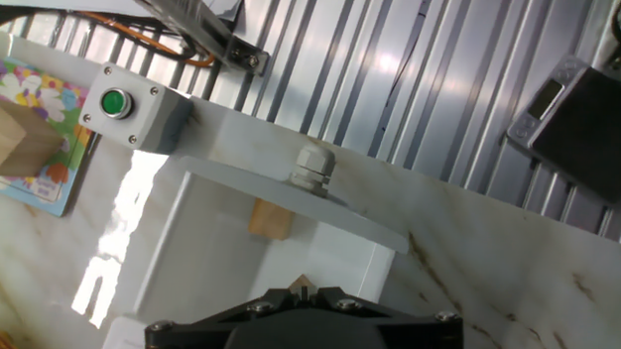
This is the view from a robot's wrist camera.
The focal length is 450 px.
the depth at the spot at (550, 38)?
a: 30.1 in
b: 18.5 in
b
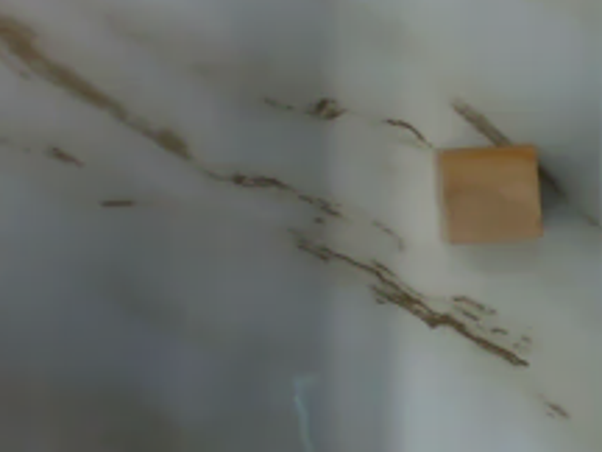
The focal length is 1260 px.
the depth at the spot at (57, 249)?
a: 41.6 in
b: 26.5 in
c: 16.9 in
c
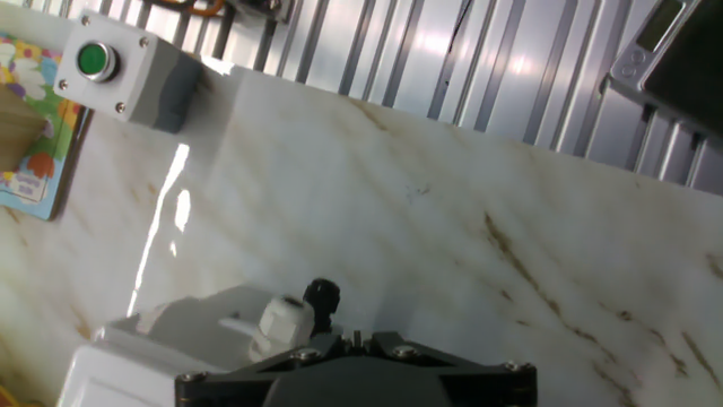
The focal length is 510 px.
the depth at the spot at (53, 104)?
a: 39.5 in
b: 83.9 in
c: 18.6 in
c
